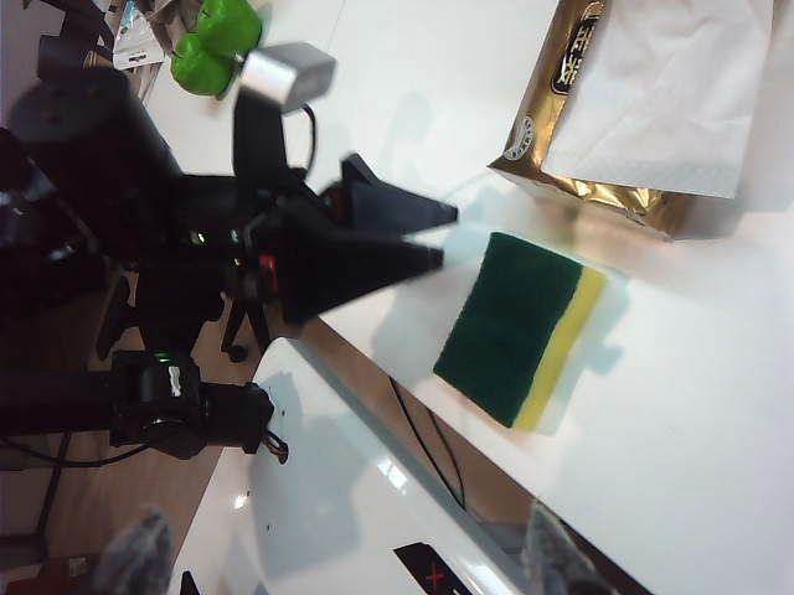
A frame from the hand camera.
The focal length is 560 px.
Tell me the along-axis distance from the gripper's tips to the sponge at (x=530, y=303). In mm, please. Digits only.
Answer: 215
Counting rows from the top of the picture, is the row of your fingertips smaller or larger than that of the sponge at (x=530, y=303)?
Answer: larger
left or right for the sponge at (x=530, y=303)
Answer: right
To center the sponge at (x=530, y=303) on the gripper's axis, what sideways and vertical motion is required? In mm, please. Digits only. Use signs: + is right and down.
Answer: [77, 92]
